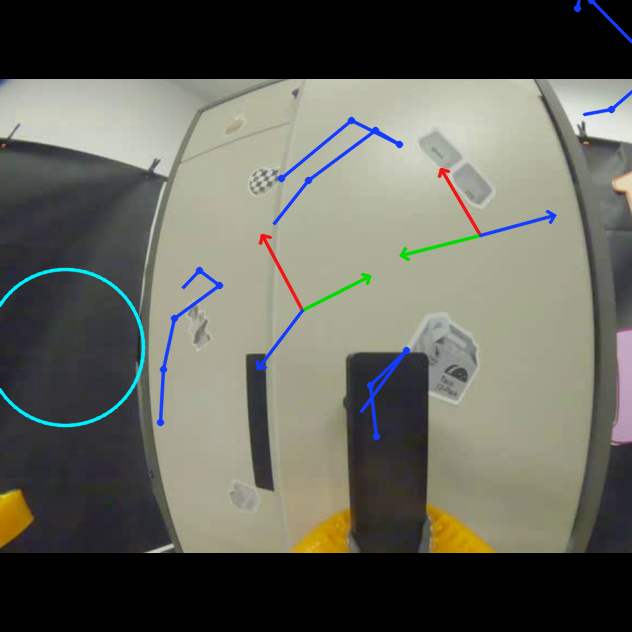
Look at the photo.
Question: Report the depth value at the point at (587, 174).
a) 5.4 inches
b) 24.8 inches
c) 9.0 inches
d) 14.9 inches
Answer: c) 9.0 inches

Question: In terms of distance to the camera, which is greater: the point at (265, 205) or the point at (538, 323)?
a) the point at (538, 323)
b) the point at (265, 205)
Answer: b) the point at (265, 205)

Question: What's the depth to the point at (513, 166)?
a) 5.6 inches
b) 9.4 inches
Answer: b) 9.4 inches

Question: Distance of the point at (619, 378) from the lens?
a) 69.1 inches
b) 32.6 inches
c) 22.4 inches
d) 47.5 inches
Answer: c) 22.4 inches

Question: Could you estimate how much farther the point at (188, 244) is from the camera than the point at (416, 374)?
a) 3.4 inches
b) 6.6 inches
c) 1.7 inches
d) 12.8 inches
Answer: d) 12.8 inches

